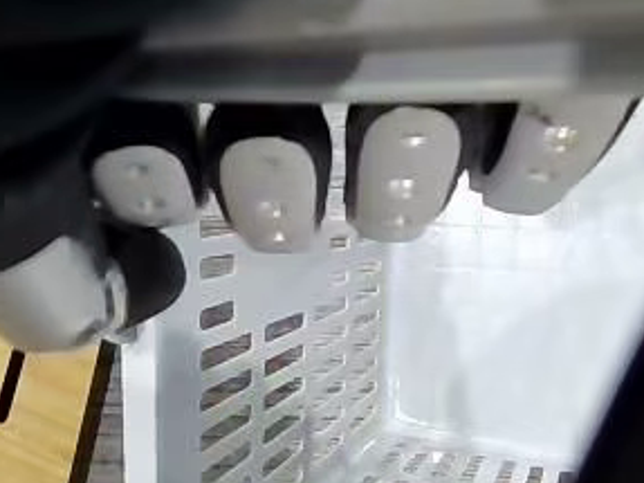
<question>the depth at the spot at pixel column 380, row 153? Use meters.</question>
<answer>0.082</answer>
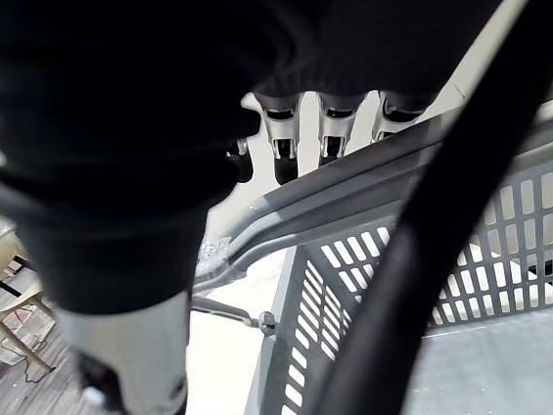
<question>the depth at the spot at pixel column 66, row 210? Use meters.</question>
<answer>0.053</answer>
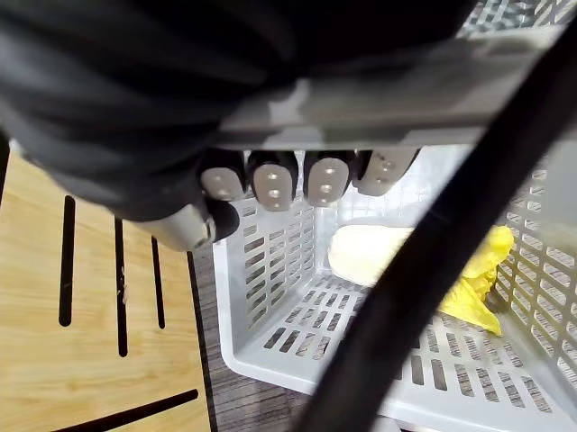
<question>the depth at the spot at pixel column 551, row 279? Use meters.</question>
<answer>0.221</answer>
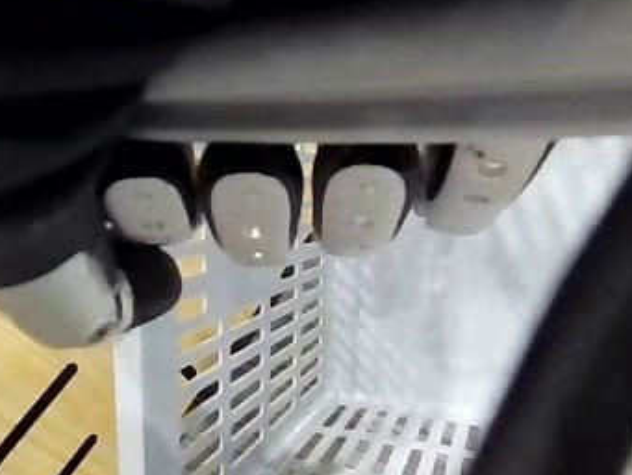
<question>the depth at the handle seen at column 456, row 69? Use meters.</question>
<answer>0.061</answer>
